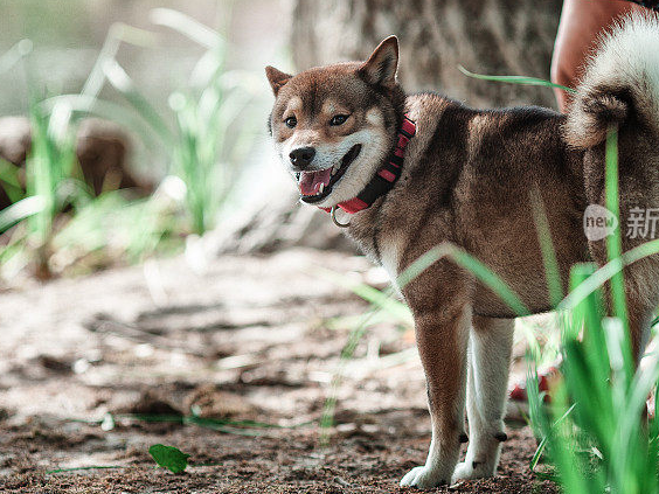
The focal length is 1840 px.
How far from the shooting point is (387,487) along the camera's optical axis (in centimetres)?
480

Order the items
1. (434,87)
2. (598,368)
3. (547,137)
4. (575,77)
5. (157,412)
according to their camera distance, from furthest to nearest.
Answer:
(434,87) > (157,412) > (575,77) > (547,137) > (598,368)

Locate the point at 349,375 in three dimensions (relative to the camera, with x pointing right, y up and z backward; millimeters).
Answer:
(80, -502, -7199)

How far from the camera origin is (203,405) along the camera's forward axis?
652 centimetres

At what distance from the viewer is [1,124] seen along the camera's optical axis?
40.9 ft

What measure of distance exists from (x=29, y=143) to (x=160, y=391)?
215 inches

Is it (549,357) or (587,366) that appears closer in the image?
(587,366)

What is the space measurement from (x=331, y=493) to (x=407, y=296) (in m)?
0.54

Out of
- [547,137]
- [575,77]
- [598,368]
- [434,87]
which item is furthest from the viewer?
[434,87]

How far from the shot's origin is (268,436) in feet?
19.8

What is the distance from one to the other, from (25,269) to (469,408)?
225 inches

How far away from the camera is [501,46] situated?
28.9 ft

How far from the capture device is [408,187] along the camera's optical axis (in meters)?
4.87

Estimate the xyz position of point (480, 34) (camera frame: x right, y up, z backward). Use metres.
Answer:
(0.73, 1.03, -8.88)

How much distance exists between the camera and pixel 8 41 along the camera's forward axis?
22964mm

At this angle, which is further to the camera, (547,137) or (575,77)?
(575,77)

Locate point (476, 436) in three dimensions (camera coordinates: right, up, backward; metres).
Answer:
(0.40, -0.52, -5.03)

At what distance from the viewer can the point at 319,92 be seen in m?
5.04

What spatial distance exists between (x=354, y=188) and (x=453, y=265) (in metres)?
0.39

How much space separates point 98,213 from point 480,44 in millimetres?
2816

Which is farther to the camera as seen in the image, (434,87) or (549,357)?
(434,87)

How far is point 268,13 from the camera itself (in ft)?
91.5

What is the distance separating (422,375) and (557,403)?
13.3 feet
